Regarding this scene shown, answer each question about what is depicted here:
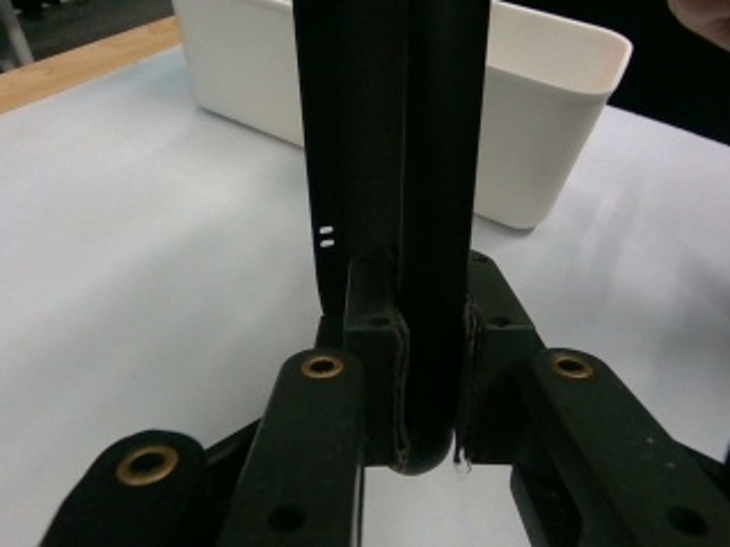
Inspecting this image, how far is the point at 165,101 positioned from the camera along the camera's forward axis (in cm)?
37.3

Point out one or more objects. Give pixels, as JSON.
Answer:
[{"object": "case", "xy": [397, 170]}]

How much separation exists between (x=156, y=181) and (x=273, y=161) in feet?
0.244

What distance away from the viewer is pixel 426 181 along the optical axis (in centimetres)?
7.4

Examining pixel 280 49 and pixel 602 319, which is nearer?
pixel 602 319

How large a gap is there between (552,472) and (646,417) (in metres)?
0.015

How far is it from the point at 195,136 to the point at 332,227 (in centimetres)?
23.4

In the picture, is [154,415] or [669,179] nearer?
[154,415]

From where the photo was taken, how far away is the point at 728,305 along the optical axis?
0.277m

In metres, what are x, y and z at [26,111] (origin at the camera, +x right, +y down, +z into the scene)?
(-0.238, -0.114, 0.349)

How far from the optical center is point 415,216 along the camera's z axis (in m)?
0.077

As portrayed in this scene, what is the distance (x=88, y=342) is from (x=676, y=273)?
318 mm

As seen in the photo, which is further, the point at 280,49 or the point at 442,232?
the point at 280,49

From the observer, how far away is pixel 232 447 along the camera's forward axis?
0.068 m

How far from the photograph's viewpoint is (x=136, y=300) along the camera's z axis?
0.793 ft

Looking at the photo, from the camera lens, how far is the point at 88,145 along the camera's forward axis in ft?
1.072

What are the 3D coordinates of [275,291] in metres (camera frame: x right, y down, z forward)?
(-0.045, 0.009, 0.254)

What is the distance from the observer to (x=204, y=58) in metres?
0.329
